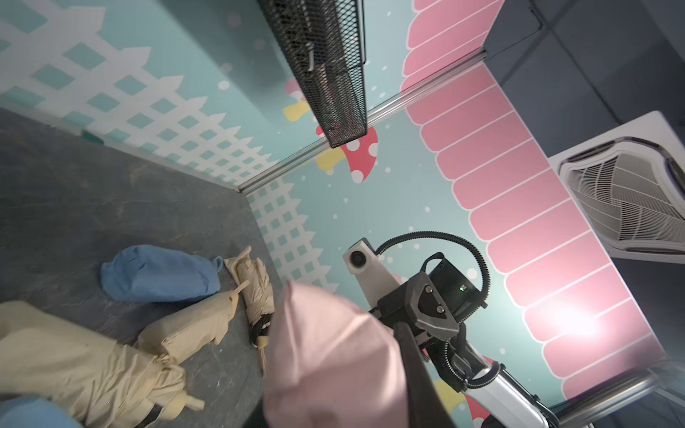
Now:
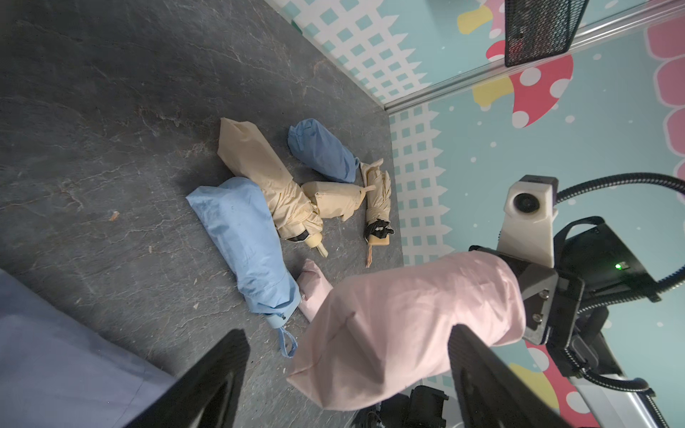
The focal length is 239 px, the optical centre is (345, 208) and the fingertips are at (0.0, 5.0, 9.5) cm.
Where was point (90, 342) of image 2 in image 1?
out of view
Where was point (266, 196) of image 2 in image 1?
[63, 401]
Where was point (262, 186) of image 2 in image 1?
[52, 391]
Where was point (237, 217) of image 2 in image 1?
out of view
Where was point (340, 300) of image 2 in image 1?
out of view
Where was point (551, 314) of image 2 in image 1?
[427, 349]
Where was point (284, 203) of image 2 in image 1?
[105, 390]
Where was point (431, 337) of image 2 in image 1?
out of view
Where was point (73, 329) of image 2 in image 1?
out of view
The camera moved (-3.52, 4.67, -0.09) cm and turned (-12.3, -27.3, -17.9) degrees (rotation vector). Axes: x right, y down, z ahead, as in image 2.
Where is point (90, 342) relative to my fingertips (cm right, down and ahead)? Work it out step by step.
In image 1: out of view, so can't triangulate
Estimated depth ≈ 16.0 cm
Right of the camera ≈ -17.1 cm
Down from the camera ≈ 8.4 cm
From the fingertips = (right, down, depth) - fingertips = (-17.1, 8.4, 16.0) - (0.0, 5.0, 9.5) = (-17.1, 3.4, 6.5) cm
Between the fingers? no
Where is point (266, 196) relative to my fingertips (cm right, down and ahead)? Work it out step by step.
In image 1: (63, 401)
Lens distortion: small, but non-square pixels can throw off triangulation
Estimated depth ≈ 30.0 cm
Right of the camera = (x - centre x) × depth / focal length = (266 - 345) × 30.0 / 239 = -9.9 cm
Down from the camera = (y - centre y) × depth / focal length = (196 - 208) × 30.0 / 239 = -1.5 cm
From the fingertips = (right, down, depth) - fingertips = (-9.9, -1.5, 30.0) - (0.0, 5.0, 9.5) = (-9.9, -6.5, 20.5) cm
Between the fingers? no
